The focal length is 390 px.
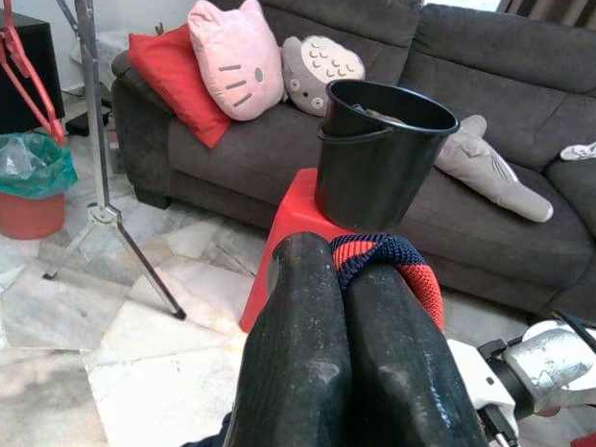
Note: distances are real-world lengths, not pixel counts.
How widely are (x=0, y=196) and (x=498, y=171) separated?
1.45m

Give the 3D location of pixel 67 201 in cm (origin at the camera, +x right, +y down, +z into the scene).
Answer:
(-81.7, -7.7, 137.9)

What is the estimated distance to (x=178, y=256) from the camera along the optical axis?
4.262ft

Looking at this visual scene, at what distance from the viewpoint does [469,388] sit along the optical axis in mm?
274

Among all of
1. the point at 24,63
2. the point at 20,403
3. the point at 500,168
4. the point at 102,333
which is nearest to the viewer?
the point at 24,63

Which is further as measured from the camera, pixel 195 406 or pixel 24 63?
pixel 195 406

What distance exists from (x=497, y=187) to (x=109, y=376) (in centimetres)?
120.1

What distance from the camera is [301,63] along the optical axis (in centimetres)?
134.1

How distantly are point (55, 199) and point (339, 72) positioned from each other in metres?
1.00

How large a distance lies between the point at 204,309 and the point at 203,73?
702mm

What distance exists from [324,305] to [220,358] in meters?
1.06

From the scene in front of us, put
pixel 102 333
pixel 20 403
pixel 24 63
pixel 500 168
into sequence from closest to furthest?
pixel 24 63 < pixel 20 403 < pixel 102 333 < pixel 500 168

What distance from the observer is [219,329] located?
1.11 meters

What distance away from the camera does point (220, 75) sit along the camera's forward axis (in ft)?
3.73

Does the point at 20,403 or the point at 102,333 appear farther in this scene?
the point at 102,333

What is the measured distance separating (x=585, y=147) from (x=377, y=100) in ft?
3.41

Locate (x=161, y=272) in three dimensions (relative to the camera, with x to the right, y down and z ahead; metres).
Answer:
(-0.430, 0.156, 1.226)

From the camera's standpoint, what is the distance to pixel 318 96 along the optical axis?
4.441 ft

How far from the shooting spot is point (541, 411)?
0.33 m

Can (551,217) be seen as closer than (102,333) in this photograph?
No

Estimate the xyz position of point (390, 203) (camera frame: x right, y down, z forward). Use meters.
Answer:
(0.209, -0.045, 0.875)

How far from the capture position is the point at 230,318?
3.763 feet

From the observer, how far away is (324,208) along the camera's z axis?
0.94 m
